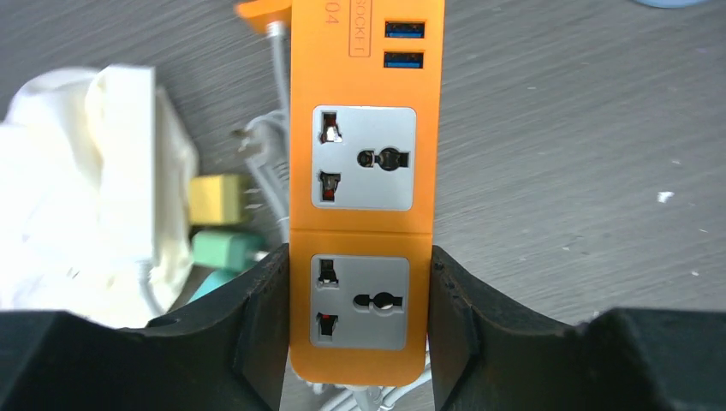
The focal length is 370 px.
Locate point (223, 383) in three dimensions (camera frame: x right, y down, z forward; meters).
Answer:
(-0.028, 0.035, 0.073)

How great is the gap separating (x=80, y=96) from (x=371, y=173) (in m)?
0.30

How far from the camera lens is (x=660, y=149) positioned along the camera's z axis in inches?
11.13

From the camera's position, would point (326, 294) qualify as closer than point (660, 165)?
Yes

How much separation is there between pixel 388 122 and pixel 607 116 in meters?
0.25

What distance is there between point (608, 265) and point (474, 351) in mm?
272

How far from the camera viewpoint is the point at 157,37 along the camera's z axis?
339mm

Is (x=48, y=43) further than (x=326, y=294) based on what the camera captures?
Yes

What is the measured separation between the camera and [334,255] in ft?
0.41

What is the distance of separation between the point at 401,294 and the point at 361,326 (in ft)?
0.06

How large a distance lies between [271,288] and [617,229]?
0.29 m

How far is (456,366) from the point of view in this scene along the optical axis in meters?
0.09

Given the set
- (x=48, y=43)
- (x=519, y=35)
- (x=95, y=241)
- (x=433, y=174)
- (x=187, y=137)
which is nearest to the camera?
(x=433, y=174)

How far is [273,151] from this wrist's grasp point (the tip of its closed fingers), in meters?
0.17

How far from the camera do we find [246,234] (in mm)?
309

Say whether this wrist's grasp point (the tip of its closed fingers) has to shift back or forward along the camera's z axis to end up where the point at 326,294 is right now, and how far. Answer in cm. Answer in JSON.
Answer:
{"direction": "back", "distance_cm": 2.2}

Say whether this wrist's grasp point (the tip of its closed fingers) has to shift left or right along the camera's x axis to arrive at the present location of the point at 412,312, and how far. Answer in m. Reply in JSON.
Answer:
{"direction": "right", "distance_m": 0.019}

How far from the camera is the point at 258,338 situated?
95 mm

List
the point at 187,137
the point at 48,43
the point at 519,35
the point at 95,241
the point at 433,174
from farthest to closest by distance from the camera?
the point at 48,43
the point at 187,137
the point at 519,35
the point at 95,241
the point at 433,174

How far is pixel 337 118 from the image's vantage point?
0.397 feet

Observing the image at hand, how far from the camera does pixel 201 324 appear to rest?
0.07m

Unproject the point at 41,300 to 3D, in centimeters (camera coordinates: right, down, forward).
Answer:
(-24.9, 7.1, 28.4)

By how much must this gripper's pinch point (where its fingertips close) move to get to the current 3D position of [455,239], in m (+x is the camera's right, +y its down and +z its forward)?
(0.079, 0.008, 0.156)

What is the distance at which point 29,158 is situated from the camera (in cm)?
29.9

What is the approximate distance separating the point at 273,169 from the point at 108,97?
0.449 feet

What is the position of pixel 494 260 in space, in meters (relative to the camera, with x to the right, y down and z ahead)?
(0.108, 0.043, 0.301)

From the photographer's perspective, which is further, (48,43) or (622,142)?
(48,43)
